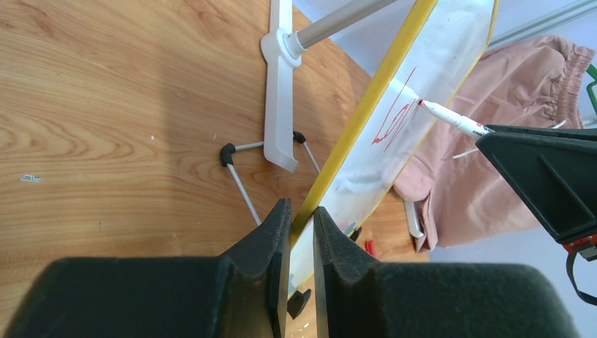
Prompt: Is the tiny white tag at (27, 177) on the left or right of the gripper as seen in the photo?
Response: left

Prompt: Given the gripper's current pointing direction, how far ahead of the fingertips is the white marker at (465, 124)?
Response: approx. 7.4 centimetres

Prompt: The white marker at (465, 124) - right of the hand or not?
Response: yes

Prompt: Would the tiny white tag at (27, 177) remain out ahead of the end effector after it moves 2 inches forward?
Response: no

